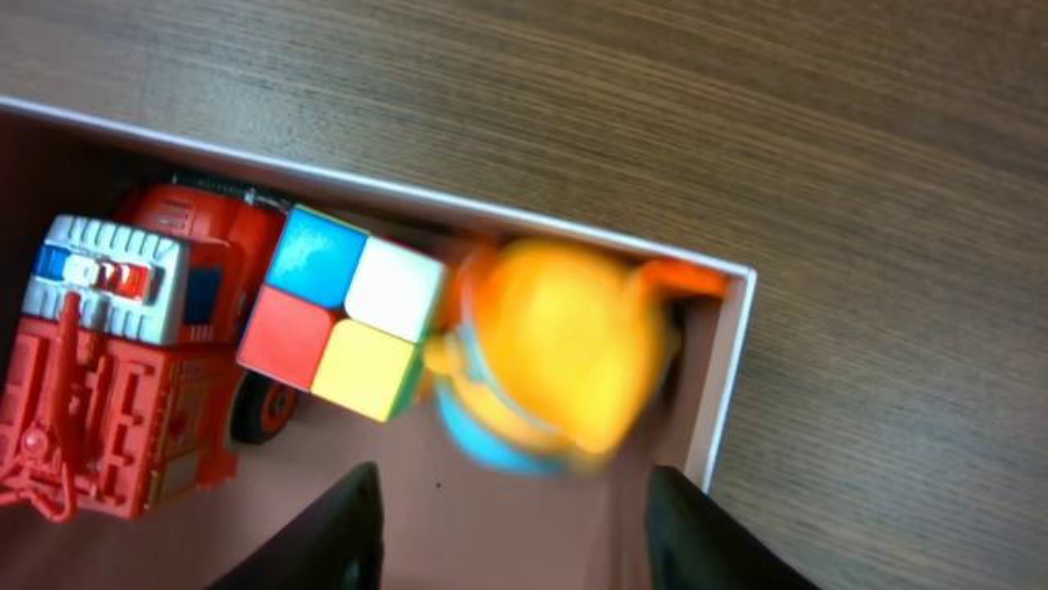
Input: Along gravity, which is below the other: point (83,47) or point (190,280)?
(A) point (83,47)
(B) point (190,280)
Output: A
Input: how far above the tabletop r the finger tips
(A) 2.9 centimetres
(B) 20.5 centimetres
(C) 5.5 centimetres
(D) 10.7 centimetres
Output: D
